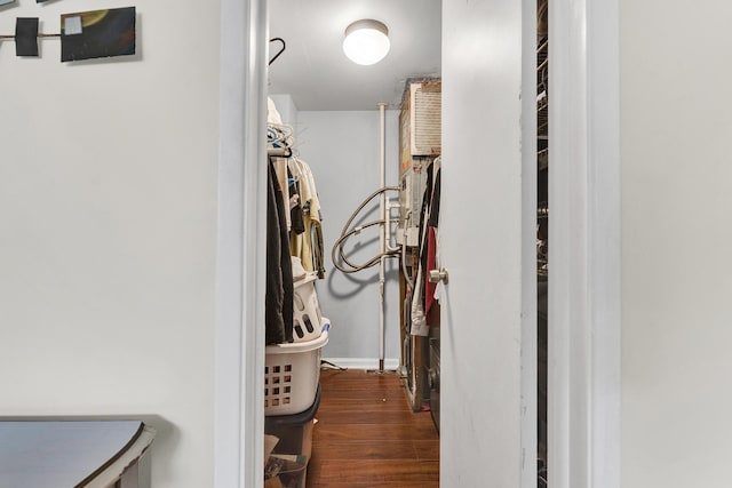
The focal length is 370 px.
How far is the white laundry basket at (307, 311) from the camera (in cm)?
148.3
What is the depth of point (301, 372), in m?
1.382
